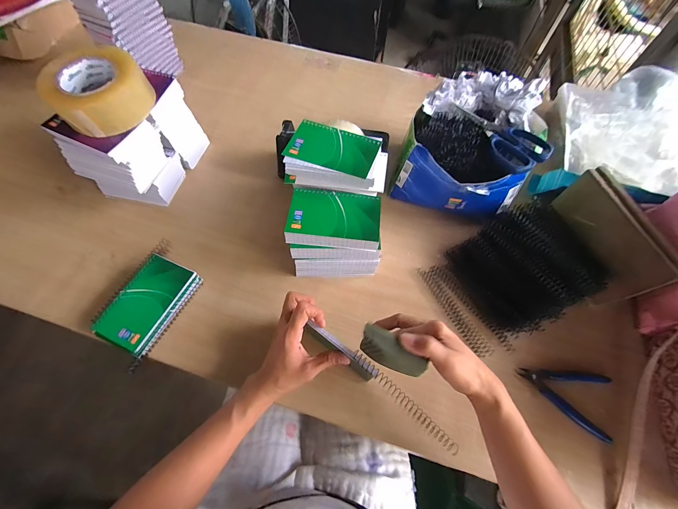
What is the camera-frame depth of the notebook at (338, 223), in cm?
41.7
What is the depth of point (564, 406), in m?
0.401
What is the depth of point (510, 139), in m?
0.437
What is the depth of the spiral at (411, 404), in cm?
33.6
